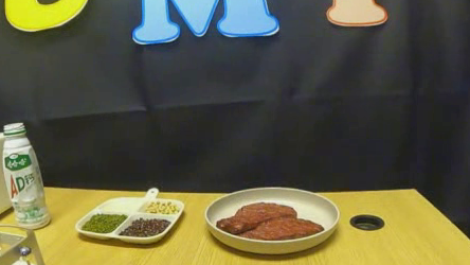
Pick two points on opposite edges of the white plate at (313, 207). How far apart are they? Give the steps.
True span ≈ 20.5 cm
Edges: (206, 221), (338, 221)
Span in pixels = 338 − 206 = 132 px
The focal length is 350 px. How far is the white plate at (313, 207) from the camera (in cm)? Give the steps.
Depth = focal length × true span ÷ span in pixels = 350 × 20.5 ÷ 132 = 54.4 cm
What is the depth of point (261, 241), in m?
0.425
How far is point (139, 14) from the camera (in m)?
0.757
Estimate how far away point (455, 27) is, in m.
0.623
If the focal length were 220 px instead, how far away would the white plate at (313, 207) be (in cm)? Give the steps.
Depth = focal length × true span ÷ span in pixels = 220 × 20.5 ÷ 132 = 34.2 cm
